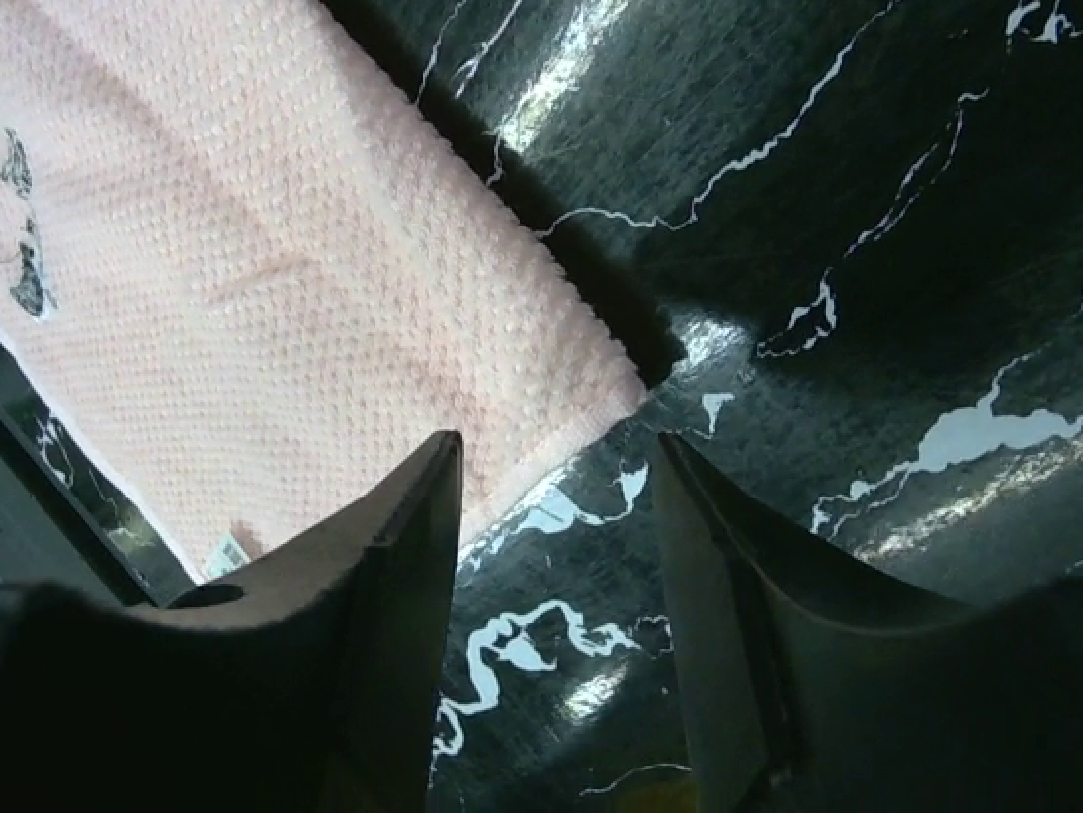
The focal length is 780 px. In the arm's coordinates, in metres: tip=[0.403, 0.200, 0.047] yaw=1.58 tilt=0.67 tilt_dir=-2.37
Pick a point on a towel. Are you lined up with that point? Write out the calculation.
Towel: pixel (251, 279)
Going straight down, the gripper lands at: (612, 394)
Error right in the image ≈ -0.120 m
Error up in the image ≈ 0.006 m
Image right, in the arm's axes = (cos(yaw), sin(yaw)) = (cos(1.58), sin(1.58)) = (-0.009, 1.000)
Image up, in the arm's axes = (-sin(yaw), cos(yaw)) = (-1.000, -0.009)
Move = error right × image right + error up × image up = -0.120 × (-0.009, 1.000) + 0.006 × (-1.000, -0.009) = (-0.005, -0.120) m
Goal = tip + move = (0.403, 0.200) + (-0.005, -0.120) = (0.398, 0.080) m
Length of the move = √((-0.005)² + (-0.120)²) = 0.120 m
Lined up (within 0.02 m)? 0.120 ≥ 0.02, so no
